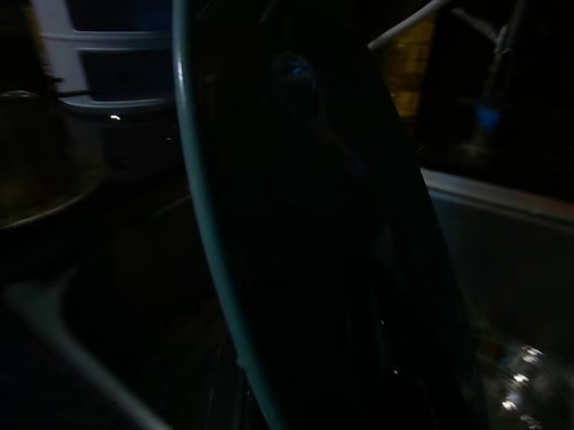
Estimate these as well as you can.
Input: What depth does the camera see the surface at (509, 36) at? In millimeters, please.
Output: That's 377 mm.
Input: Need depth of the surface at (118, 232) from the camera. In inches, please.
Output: That's 13 in.
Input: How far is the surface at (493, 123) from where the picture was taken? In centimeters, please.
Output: It's about 41 cm away.
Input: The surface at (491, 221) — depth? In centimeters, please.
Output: Somewhere near 37 cm.
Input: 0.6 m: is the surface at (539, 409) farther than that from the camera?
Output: nope
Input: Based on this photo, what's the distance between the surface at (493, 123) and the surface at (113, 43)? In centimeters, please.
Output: Roughly 51 cm in a straight line.
